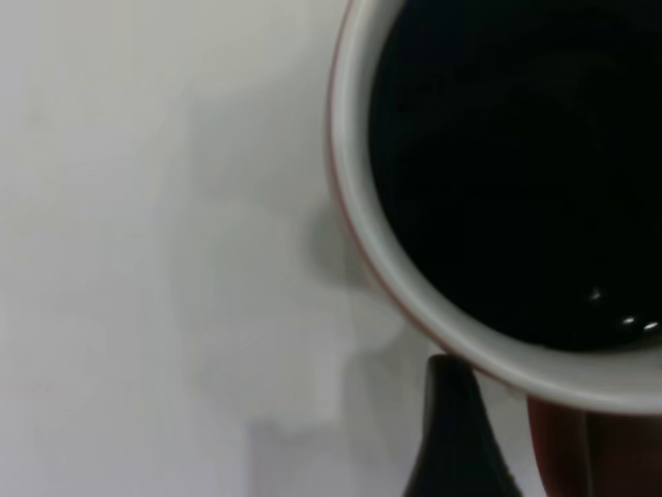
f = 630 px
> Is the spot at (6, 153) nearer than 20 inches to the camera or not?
yes
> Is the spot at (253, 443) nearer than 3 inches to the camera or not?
no
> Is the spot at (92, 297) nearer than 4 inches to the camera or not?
no
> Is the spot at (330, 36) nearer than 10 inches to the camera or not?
yes
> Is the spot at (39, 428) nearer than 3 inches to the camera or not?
no
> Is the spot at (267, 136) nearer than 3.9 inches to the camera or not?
no
